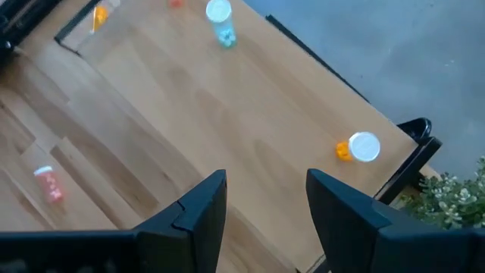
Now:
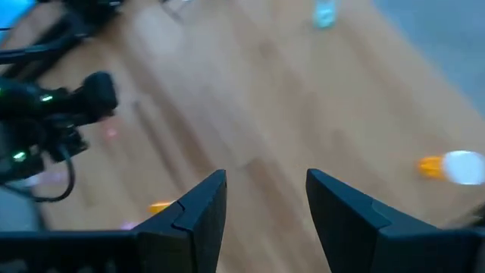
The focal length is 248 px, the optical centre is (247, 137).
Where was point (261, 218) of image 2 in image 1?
hidden
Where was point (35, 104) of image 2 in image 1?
out of view
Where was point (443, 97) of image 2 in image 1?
[338, 92]
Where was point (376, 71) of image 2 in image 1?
[279, 79]
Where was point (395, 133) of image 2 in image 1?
[306, 131]
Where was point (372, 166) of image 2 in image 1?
[294, 165]
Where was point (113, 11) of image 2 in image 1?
[11, 54]
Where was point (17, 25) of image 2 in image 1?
out of view
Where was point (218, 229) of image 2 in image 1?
on the gripper
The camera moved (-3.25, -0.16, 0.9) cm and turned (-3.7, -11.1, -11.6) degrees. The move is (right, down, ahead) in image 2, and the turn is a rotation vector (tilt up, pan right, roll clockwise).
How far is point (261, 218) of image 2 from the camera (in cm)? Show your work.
Same point in image 1: hidden, so can't triangulate
Depth by eye ≈ 43.8 cm
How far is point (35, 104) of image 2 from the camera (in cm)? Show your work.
Same point in image 1: out of view, so can't triangulate
Depth by eye ≈ 30.9 cm
